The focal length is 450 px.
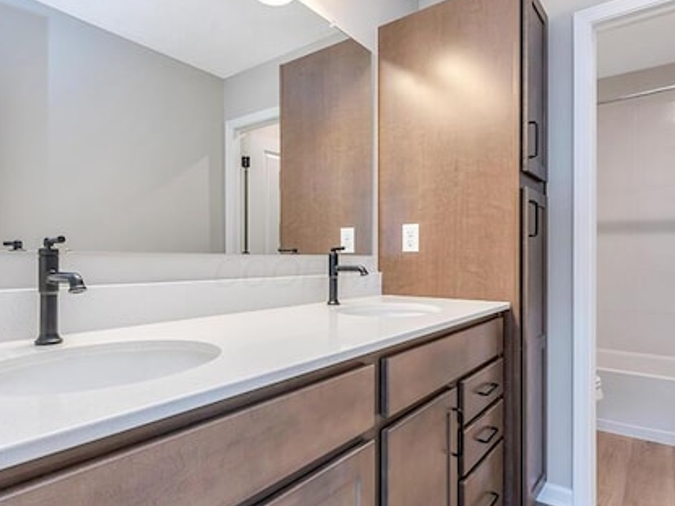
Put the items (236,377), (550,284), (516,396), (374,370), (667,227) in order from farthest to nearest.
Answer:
(667,227) > (550,284) > (516,396) > (374,370) > (236,377)

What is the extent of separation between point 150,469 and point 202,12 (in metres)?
1.26

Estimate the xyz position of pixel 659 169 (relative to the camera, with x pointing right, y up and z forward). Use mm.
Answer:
(2140, 549, 3164)

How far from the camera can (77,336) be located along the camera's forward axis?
0.92 m

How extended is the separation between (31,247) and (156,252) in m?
0.29

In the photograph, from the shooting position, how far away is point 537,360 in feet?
5.89

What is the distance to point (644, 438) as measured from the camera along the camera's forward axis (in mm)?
2503

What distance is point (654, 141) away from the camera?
126 inches

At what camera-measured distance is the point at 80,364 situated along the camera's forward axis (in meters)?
0.83

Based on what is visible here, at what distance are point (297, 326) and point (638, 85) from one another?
3.21m

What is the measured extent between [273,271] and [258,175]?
0.32m

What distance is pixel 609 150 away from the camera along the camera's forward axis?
3347mm

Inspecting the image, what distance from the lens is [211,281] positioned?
127cm

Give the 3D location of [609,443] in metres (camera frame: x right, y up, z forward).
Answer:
(1.45, -1.03, 2.46)

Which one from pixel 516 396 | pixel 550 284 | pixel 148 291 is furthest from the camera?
pixel 550 284

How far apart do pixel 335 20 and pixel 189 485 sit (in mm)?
1759

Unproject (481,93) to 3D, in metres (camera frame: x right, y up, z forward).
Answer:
(0.52, 0.59, 1.73)

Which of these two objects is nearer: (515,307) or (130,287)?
(130,287)

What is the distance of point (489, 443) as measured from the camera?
144 cm

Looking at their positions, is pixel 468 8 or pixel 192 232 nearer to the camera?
pixel 192 232

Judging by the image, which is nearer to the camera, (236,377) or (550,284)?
(236,377)

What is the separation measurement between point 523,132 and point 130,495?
1624 mm

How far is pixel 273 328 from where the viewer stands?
106cm
